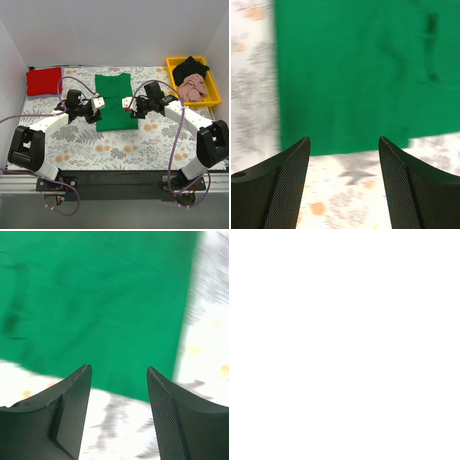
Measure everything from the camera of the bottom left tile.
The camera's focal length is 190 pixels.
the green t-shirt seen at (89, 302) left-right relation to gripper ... left
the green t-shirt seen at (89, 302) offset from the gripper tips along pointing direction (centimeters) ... 12
